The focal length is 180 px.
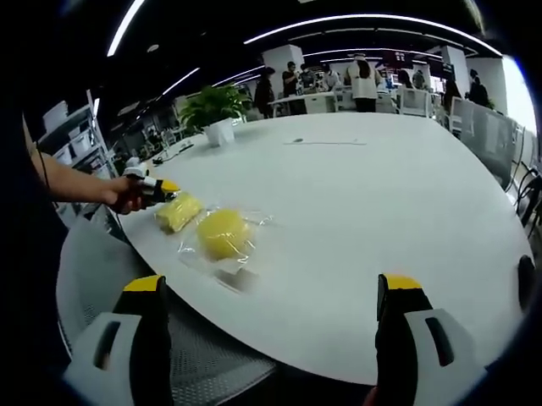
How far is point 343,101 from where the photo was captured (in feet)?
8.64

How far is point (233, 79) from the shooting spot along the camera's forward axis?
16.671ft

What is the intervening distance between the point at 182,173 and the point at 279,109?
139.83 inches

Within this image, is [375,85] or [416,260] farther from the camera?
[375,85]

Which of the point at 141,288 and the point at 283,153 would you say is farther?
the point at 283,153

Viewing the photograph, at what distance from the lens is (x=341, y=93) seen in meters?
2.56

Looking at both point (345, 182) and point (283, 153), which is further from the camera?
point (283, 153)

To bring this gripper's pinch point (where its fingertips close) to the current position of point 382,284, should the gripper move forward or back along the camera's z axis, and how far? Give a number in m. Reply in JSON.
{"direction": "back", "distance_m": 0.045}

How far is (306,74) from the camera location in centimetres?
347.9

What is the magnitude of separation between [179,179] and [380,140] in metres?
0.74

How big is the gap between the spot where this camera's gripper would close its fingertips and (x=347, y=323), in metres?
0.10

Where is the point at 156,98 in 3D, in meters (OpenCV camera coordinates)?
(-4.139, -3.607, 4.614)

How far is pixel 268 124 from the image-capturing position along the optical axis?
40.81 inches

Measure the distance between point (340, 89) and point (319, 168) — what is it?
299.8 centimetres

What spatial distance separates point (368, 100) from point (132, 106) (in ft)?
22.13

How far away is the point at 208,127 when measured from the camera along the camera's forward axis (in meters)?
0.79

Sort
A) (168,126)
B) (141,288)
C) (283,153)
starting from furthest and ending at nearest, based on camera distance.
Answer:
(168,126) → (283,153) → (141,288)

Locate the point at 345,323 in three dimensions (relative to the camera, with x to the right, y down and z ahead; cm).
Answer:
(7.6, 12.8, 14.0)

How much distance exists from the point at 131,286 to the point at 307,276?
0.19m

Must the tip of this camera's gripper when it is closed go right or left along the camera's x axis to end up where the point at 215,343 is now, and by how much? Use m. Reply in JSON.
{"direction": "left", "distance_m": 0.079}

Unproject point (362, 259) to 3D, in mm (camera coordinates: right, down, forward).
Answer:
(115, 77, 199)

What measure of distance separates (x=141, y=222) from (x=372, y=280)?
56.2 cm

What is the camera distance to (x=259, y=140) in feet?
2.49

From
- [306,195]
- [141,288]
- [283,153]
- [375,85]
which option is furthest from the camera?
[375,85]

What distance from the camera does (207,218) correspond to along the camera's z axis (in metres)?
0.28

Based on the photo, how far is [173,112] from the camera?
207.34 inches

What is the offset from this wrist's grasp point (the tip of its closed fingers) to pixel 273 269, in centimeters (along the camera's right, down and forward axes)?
(-0.9, 3.7, 9.6)
